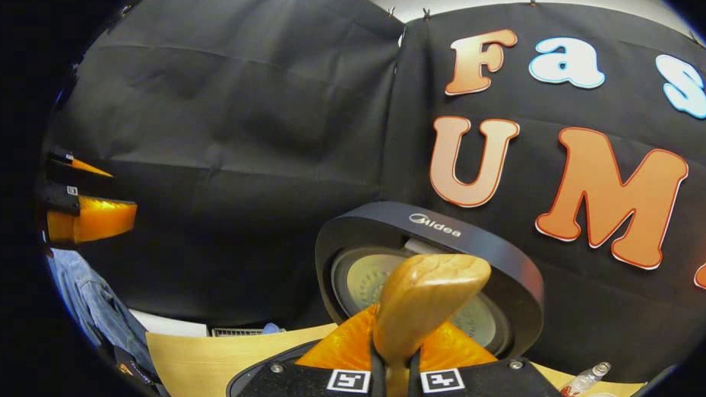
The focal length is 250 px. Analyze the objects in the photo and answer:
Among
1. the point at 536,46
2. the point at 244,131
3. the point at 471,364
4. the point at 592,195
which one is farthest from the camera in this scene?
the point at 244,131

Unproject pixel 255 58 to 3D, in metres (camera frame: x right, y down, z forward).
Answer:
(-0.351, -0.520, 0.646)

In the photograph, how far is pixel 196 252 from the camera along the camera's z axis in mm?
722

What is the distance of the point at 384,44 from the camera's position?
91.6 cm

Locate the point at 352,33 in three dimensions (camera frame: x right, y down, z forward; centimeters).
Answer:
(-3.9, -77.4, 80.4)

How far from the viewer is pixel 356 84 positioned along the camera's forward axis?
2.972 feet

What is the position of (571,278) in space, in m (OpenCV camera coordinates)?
(0.509, 0.228, 0.377)

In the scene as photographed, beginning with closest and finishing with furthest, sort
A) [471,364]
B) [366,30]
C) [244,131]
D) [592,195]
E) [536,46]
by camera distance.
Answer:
1. [471,364]
2. [592,195]
3. [536,46]
4. [244,131]
5. [366,30]

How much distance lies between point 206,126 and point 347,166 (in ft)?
1.889

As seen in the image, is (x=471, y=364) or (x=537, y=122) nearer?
(x=471, y=364)

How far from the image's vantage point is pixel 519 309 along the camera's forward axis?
0.105m

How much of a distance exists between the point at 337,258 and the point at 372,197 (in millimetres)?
854

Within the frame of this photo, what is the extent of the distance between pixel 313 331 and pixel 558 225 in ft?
2.070

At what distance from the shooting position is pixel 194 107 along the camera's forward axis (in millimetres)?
592

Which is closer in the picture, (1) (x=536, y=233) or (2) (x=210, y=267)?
(1) (x=536, y=233)

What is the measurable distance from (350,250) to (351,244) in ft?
0.045

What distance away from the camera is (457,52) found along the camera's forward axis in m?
0.664

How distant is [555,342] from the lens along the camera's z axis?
0.360 m

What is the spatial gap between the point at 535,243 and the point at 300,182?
2.585 ft

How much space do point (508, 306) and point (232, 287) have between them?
3.218 feet

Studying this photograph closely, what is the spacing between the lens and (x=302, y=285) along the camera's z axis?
105.0 centimetres

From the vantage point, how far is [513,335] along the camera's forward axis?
0.116 metres

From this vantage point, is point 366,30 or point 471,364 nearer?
point 471,364
